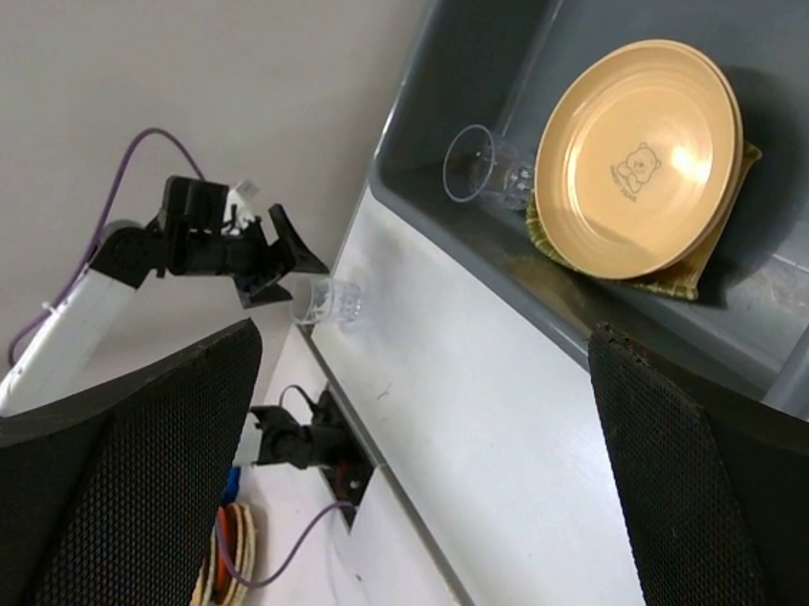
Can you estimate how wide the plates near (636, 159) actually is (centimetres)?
19.8 cm.
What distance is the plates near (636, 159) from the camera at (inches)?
19.3 in.
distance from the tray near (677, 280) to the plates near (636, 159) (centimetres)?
11.1 cm.
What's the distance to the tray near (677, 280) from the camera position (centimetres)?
45.7 cm.
